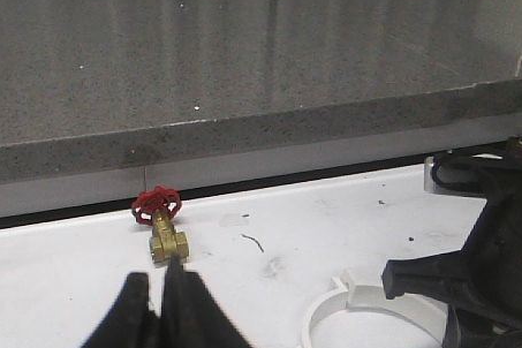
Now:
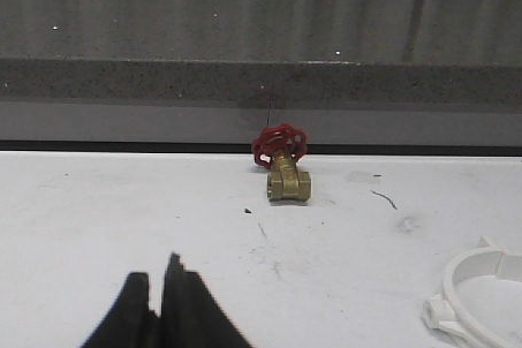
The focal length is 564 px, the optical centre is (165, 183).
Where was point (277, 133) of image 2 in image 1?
[153, 195]
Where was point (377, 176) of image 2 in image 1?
[245, 217]
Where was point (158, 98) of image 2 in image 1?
[35, 175]
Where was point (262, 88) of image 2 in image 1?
[132, 152]
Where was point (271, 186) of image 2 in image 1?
[153, 249]
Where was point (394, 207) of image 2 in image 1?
[261, 250]
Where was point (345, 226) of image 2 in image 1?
[221, 280]
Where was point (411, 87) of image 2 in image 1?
[264, 132]
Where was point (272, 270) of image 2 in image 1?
hidden
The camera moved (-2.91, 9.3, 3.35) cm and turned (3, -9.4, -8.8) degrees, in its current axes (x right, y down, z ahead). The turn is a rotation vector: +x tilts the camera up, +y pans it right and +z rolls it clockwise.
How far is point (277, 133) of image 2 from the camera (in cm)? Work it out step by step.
Match in image 1: (153, 195)
Lens distortion: small
Without the rotation = (153, 195) rotated by (-3, 9.4, 8.8) degrees = (242, 230)
Disparity in y = 230 − 133 = 97 px
Pixels from centre = 230 − 183 = 47 px
Depth = (focal length × move down − pixels from centre × move ahead) / disparity = (564 × 9.3 − 47 × 3.35) / 97 = (5245.2 − 157.45) / 97 = 5087.75 / 97 = 52.5 cm
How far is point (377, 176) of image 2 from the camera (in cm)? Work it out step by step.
Match in image 1: (245, 217)
Lens distortion: small
Without the rotation = (245, 217) rotated by (-3, 9.4, 8.8) degrees = (334, 268)
Disparity in y = 268 − 176 = 92 px
Pixels from centre = 268 − 183 = 85 px
Depth = (focal length × move down − pixels from centre × move ahead) / disparity = (564 × 9.3 − 85 × 3.35) / 92 = (5245.2 − 284.75) / 92 = 4960.45 / 92 = 53.9 cm
